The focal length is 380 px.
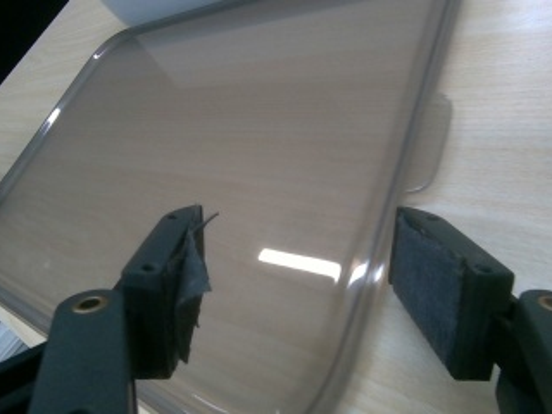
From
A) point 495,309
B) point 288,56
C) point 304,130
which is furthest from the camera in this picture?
point 288,56

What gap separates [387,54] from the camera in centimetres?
17.8

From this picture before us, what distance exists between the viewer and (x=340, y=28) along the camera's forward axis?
7.99 inches

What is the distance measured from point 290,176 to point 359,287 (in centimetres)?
6.0

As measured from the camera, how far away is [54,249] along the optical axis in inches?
8.83

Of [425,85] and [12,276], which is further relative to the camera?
[12,276]

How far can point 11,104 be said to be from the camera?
393 mm

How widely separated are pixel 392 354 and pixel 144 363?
0.077 metres

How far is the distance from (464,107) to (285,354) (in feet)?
0.374

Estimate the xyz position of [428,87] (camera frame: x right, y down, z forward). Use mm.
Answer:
(64, -50, 158)

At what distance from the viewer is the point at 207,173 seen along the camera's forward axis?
194 mm

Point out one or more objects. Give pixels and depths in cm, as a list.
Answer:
- lid (244, 156): 18.8 cm

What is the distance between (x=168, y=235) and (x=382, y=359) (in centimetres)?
7.8

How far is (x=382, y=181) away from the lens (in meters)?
0.146

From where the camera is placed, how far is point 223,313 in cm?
14.9

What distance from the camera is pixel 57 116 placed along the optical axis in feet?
1.048

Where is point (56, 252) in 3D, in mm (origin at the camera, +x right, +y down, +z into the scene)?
(-133, 28, 222)

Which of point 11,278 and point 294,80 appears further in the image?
point 11,278
